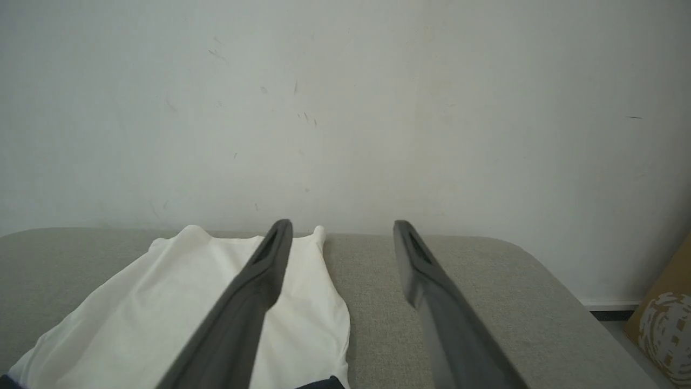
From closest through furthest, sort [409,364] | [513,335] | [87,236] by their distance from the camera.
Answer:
1. [409,364]
2. [513,335]
3. [87,236]

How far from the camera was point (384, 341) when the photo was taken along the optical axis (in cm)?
28.8

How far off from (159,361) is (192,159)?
1.421 feet

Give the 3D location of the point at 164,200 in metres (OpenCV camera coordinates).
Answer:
(-0.430, 0.016, 0.632)

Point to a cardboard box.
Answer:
[664, 318]

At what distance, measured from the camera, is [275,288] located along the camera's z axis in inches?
3.36

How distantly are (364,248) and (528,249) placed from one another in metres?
0.473

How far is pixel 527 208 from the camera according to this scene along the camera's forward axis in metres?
0.605

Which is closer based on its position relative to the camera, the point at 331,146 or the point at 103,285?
the point at 103,285

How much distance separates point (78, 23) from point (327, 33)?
476 millimetres

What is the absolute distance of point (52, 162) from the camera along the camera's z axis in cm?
60.2

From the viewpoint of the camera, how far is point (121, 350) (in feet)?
0.873

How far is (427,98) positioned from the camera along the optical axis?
51.0cm

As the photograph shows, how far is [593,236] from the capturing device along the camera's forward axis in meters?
0.632

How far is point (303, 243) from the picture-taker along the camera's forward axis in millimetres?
459

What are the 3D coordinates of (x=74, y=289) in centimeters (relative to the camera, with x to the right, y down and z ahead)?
(-36.6, 13.1, 34.5)

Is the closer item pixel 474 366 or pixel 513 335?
pixel 474 366

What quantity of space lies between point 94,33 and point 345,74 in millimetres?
484
